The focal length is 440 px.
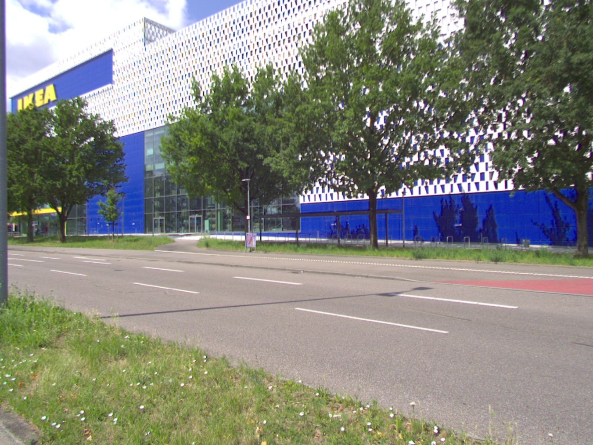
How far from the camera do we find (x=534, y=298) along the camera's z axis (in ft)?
35.0

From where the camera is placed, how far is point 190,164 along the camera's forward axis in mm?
30356

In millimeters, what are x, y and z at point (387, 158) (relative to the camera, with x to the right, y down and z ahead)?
(5315, -3640, 25719)

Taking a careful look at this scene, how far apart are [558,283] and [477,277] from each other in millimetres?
2437

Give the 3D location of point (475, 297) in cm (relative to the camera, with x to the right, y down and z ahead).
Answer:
(428, 174, 1058)

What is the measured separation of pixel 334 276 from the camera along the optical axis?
53.6 ft

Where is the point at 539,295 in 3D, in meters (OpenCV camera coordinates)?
(6.08, 1.78, 11.06)

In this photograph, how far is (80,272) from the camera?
1616 cm

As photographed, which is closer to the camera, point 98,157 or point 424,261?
point 424,261

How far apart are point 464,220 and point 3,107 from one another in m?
36.0

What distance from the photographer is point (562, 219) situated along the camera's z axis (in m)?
33.0

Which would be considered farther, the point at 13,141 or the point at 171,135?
the point at 13,141

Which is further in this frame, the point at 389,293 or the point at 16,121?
the point at 16,121

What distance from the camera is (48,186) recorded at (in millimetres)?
41365

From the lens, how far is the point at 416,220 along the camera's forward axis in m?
39.7

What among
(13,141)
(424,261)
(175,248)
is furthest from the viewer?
(13,141)

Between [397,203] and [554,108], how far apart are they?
78.1ft

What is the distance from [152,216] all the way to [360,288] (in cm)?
4341

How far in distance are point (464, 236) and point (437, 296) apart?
94.7ft

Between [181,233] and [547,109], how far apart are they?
48.1 m

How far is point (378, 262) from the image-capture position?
20359mm

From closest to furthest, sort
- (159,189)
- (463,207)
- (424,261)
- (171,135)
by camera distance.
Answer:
1. (424,261)
2. (171,135)
3. (463,207)
4. (159,189)

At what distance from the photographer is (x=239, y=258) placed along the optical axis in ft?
79.7
